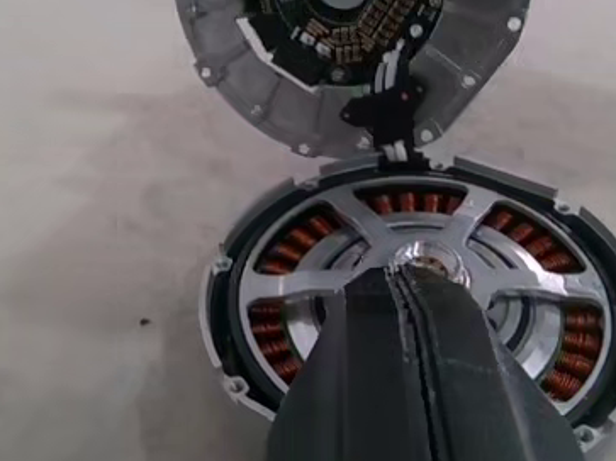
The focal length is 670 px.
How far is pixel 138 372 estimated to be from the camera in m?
0.166

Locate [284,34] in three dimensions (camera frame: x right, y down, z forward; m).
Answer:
(-0.006, -0.049, 0.167)

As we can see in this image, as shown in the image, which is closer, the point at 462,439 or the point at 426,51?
the point at 462,439

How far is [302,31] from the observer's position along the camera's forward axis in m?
0.166

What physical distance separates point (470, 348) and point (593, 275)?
0.274 ft

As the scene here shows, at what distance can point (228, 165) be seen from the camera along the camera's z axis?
22.8cm

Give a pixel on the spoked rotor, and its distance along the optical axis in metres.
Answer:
(470, 221), 0.149 metres

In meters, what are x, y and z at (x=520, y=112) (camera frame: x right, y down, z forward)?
(0.078, -0.043, 0.243)

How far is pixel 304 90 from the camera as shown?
0.563 ft

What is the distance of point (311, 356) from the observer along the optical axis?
3.12 inches

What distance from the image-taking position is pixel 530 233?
149 mm

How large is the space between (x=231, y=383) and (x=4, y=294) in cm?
8.9

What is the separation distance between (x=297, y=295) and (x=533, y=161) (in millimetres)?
114

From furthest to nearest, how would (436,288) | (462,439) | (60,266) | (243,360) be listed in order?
1. (60,266)
2. (243,360)
3. (436,288)
4. (462,439)

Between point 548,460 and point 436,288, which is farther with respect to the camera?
point 436,288

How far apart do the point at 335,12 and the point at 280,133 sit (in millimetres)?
34

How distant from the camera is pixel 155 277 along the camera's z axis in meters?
0.190

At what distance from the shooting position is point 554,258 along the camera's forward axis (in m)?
0.146
